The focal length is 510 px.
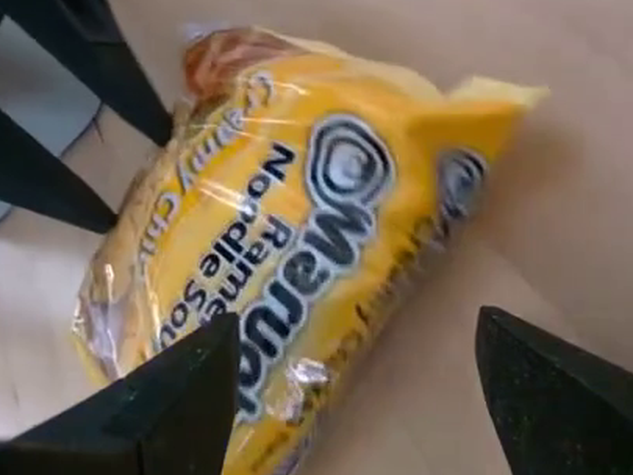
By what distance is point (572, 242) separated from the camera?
10.8cm

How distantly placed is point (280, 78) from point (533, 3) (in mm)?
62

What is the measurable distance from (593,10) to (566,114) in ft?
0.08

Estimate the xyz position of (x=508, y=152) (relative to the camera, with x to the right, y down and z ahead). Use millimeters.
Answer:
(45, -20, 120)

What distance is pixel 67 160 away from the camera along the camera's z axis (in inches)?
10.69

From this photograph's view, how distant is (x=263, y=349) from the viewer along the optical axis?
0.392ft

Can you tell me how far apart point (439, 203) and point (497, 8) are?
54mm

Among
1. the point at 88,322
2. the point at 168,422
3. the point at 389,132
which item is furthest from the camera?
the point at 88,322

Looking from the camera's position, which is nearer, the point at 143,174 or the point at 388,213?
the point at 388,213

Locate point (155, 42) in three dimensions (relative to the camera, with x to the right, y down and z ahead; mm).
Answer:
(-72, -87, 230)

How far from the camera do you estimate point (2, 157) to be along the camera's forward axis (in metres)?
0.17

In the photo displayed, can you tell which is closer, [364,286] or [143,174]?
[364,286]

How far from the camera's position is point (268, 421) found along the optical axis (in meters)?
0.12

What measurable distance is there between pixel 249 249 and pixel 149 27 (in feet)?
0.52

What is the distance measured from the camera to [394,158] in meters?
0.11

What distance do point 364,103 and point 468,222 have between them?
3.8cm

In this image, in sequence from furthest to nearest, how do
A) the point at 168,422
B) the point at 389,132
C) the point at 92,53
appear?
the point at 92,53 → the point at 389,132 → the point at 168,422

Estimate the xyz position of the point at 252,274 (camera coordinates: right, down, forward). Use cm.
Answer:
(-1.6, 0.9, 12.5)

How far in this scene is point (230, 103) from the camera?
0.455 feet

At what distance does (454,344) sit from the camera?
12.1 centimetres

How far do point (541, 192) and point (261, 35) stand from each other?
86mm

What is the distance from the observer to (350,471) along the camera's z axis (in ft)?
0.44

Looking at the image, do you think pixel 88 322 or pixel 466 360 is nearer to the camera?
pixel 466 360
